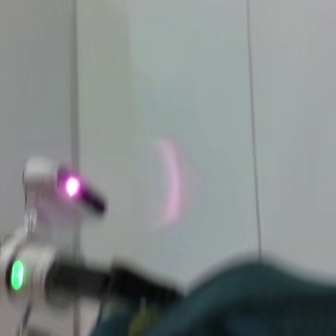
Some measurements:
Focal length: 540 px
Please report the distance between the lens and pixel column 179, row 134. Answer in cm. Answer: 101.9
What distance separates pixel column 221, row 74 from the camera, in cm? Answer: 90.5
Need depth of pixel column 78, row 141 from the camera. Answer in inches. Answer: 63.4
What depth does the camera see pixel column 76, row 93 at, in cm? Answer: 162.2
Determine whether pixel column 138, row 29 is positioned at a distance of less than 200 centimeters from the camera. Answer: yes
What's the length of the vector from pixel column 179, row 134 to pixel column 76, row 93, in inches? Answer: 27.3
